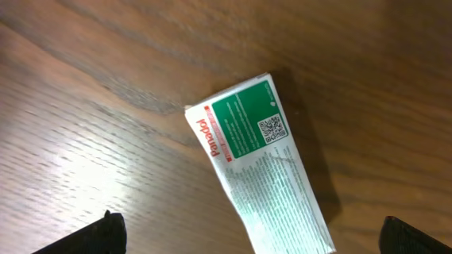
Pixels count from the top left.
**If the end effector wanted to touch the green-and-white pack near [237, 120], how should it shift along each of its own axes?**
left: 0.8 centimeters / up: 2.2 centimeters / forward: 6.4 centimeters

